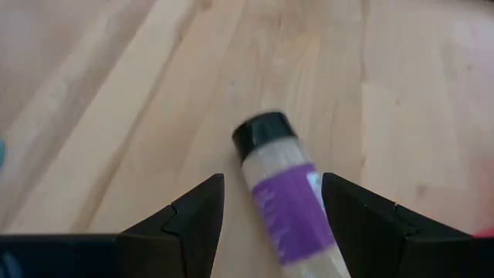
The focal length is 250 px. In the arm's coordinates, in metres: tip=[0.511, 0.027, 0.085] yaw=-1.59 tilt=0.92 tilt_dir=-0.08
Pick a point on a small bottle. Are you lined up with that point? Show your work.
Small bottle: pixel (282, 176)
Spot straight below the gripper: (253, 226)
Error right in the image: about 0.014 m
Error up in the image: about 0.020 m
Image right, in the arm's axes = (cos(yaw), sin(yaw)) = (cos(-1.59), sin(-1.59)) = (-0.019, -1.000)
Image up, in the arm's axes = (-sin(yaw), cos(yaw)) = (1.000, -0.019)
Move = error right * image right + error up * image up = 0.014 * (-0.019, -1.000) + 0.020 * (1.000, -0.019) = (0.020, -0.014) m
New position = tip + move = (0.511, 0.027) + (0.020, -0.014) = (0.531, 0.013) m
Length of the move = sqrt(0.020^2 + (-0.014)^2) = 0.024 m
Lined up (within 0.02 m)? 0.024 >= 0.02, so no
